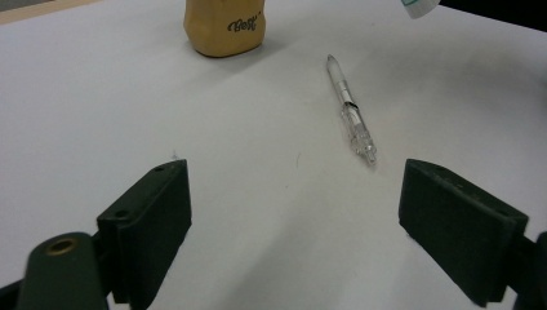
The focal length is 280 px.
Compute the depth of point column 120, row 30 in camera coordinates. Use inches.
It's about 12.4 in away.
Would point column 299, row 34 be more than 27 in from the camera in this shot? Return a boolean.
False
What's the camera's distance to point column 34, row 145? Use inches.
Somewhere near 7.6 in.
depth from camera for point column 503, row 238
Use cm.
About 6.2 cm.
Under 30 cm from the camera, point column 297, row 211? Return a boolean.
True
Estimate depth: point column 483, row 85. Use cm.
Looks like 29.6 cm.
